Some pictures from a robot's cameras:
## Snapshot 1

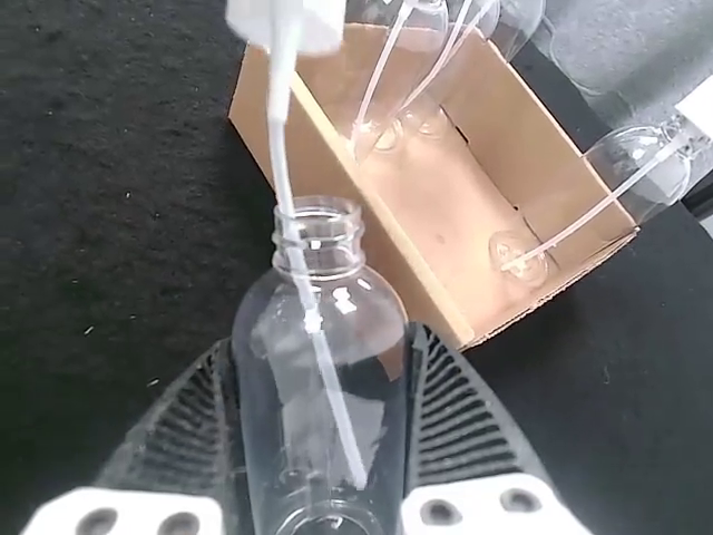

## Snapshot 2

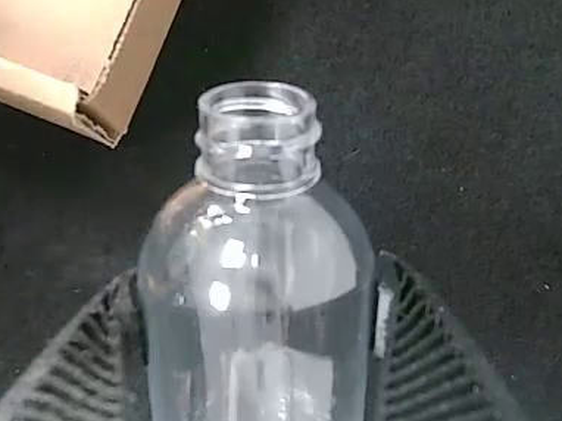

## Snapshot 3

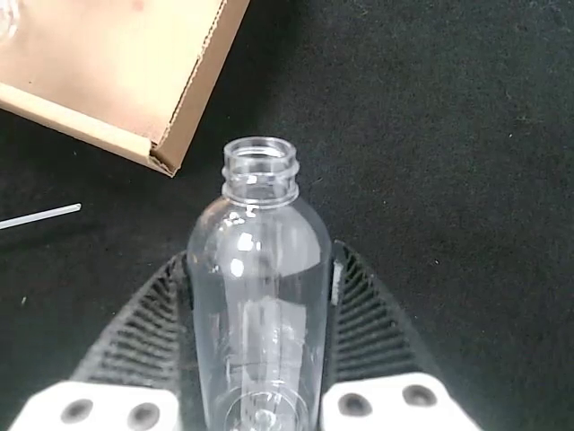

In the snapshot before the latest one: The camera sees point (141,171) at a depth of 202 mm.
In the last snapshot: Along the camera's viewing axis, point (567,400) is 200 mm out.
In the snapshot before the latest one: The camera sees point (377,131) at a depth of 204 mm.
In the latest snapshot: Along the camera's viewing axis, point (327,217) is 203 mm out.
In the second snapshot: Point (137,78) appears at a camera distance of 181 mm.
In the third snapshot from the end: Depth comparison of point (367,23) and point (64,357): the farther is point (367,23).
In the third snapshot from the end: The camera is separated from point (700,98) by 193 mm.
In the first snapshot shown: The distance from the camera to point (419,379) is 114 mm.
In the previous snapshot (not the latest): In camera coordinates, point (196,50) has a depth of 204 mm.
